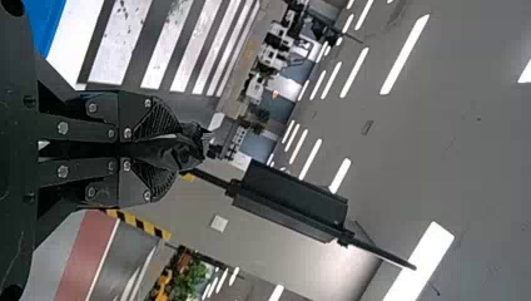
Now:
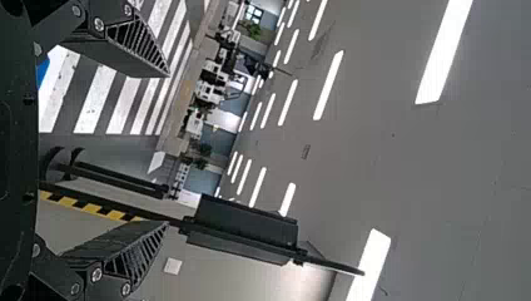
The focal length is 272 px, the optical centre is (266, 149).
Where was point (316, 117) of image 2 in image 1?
[384, 91]
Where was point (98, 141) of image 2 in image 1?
[162, 97]
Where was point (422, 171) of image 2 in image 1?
[512, 165]
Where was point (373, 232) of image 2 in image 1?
[433, 226]
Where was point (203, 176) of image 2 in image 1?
[258, 141]
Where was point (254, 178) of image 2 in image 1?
[308, 149]
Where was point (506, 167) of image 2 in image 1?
out of view
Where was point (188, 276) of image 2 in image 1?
[233, 236]
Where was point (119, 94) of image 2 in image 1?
[184, 52]
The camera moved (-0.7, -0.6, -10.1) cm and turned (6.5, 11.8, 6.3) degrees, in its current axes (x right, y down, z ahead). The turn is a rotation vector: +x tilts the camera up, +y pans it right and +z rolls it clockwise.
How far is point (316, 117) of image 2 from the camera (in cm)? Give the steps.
Match in image 1: (384, 91)
Lens distortion: small
With the camera's turn undone = (384, 91) rotated by (-6.5, -11.8, -6.3) degrees = (316, 117)
Shift in x = 316 - 316 = 0 px, too small to triangulate
Depth by eye ~ 449.1 cm
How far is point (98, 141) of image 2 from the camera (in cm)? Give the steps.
Match in image 1: (162, 97)
Lens distortion: small
With the camera's turn undone = (162, 97) rotated by (-6.5, -11.8, -6.3) degrees = (89, 141)
Shift in x = 89 - 98 = -9 px, too small to triangulate
Depth by eye ~ 281.3 cm
